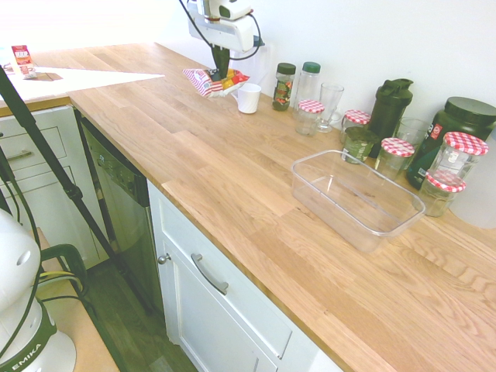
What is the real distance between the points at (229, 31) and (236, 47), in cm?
4.0
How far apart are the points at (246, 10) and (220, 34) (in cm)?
9.2
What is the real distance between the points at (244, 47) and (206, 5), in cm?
12.2
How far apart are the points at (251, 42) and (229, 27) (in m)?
0.062
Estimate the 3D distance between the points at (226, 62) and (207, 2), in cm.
16.1
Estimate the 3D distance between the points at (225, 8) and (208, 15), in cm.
5.5
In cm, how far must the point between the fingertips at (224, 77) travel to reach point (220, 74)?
1.7
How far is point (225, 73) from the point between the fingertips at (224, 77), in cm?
1.8
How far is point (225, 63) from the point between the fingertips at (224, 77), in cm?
4.7
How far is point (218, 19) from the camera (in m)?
0.712
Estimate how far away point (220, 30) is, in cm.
73.4
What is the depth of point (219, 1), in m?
0.669
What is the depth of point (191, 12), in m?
0.760
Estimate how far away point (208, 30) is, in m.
0.759
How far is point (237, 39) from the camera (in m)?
0.714
